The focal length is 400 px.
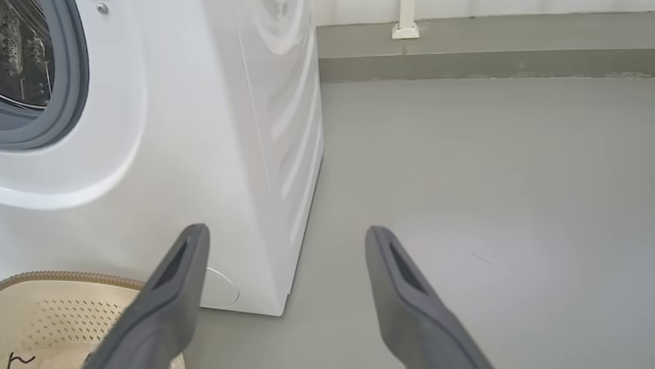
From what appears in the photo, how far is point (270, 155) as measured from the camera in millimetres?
430

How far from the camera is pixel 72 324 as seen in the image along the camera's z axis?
51.0 cm

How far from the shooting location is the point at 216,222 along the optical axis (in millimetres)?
414

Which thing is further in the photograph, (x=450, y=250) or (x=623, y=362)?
(x=450, y=250)

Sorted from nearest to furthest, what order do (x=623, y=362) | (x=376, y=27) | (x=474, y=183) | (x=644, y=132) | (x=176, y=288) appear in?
(x=176, y=288), (x=623, y=362), (x=474, y=183), (x=644, y=132), (x=376, y=27)

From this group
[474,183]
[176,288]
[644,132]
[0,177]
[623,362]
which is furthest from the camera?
[644,132]

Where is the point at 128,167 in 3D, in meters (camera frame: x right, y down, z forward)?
(-0.199, -0.017, 0.374)

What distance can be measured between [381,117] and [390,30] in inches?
12.80

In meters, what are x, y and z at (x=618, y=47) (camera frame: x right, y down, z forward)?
(0.632, -0.299, 0.921)

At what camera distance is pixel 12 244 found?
0.504 m

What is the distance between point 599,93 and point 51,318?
110.9 centimetres

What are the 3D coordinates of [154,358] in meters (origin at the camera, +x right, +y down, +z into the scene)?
(-0.028, 0.028, 0.061)

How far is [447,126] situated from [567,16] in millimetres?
521

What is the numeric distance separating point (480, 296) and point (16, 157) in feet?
1.993

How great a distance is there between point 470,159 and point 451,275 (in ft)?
0.899

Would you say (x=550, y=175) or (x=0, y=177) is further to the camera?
(x=550, y=175)

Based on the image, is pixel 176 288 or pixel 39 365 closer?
pixel 176 288

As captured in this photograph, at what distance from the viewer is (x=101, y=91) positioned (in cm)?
33.9

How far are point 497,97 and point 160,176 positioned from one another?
795mm

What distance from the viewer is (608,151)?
0.767m

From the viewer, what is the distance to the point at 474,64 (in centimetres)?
97.4

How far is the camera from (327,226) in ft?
2.205

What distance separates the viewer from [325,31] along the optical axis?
44.54 inches
